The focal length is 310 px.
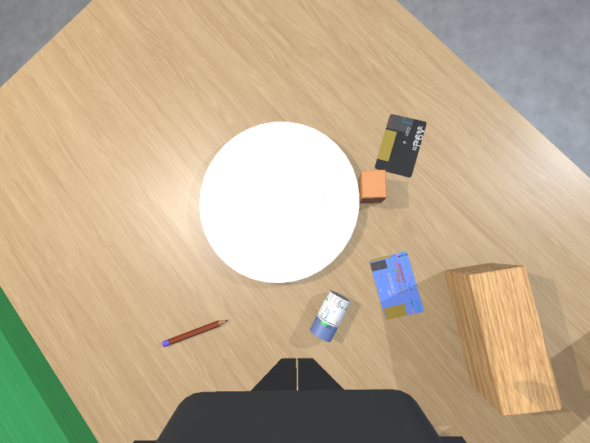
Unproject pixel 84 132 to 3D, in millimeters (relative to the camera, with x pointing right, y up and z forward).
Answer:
(-360, 152, 526)

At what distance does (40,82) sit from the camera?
0.55 metres

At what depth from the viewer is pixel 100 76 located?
0.53 meters

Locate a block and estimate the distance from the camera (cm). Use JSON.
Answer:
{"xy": [372, 186], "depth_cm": 40.2}

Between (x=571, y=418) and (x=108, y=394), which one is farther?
(x=108, y=394)

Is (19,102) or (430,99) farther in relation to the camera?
(19,102)

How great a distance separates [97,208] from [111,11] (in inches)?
13.80

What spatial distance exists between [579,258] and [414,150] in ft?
0.84

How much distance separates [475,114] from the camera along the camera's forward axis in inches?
17.38

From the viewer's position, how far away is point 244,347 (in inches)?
17.96

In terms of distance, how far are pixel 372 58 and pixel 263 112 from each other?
0.19 meters

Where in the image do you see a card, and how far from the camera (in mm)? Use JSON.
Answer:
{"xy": [396, 285], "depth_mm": 434}

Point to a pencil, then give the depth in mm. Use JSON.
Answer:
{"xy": [193, 332], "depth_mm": 460}

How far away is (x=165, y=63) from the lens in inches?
20.36

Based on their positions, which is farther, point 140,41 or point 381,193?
point 140,41

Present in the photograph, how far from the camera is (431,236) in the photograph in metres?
0.43

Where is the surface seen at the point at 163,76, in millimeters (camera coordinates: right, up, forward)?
(-221, 243, 515)

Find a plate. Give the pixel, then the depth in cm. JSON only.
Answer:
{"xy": [279, 202], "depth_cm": 46.5}

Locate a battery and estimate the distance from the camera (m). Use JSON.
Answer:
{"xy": [329, 316], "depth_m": 0.412}

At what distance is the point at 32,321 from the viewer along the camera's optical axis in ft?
1.66

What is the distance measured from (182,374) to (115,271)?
0.19 meters

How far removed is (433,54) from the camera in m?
0.46
